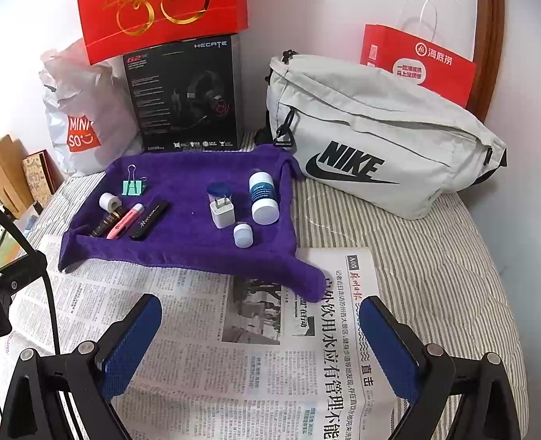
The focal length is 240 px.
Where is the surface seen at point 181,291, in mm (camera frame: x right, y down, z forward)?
(-105, 84, 262)

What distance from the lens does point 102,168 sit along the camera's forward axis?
0.430 m

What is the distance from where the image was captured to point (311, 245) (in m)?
0.312

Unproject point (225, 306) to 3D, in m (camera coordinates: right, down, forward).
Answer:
(-0.049, 0.095, 0.251)

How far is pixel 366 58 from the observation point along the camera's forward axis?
0.359m

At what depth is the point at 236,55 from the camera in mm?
363

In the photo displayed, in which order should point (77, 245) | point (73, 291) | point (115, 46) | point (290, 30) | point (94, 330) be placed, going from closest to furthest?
point (94, 330)
point (73, 291)
point (77, 245)
point (115, 46)
point (290, 30)

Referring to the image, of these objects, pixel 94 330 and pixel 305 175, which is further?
pixel 305 175

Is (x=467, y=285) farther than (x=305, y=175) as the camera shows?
No

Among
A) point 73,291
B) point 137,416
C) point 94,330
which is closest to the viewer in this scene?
point 137,416

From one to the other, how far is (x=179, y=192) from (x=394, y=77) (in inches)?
15.47

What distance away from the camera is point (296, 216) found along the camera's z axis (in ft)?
1.151

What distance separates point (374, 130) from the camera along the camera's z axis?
30.5cm

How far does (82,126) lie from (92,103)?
0.052 m

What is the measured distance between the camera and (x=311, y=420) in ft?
0.533

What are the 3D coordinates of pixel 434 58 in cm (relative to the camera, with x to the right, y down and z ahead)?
(29.9, -29.5, 29.0)

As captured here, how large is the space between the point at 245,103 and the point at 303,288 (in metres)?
0.416

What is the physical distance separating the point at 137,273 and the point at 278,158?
27.2cm

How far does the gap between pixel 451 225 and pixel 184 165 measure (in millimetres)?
491

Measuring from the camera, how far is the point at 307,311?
0.814 ft

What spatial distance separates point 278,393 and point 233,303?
0.111m

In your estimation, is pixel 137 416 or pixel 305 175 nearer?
pixel 137 416

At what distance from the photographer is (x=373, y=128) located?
0.306m
